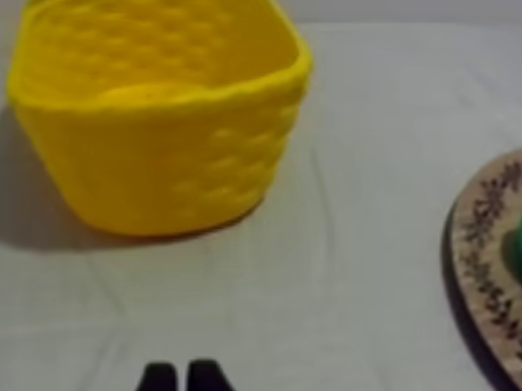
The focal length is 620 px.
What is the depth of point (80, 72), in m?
0.521
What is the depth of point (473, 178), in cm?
42.7
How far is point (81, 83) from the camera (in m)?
0.525
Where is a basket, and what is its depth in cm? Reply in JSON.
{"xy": [158, 73], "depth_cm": 54.7}
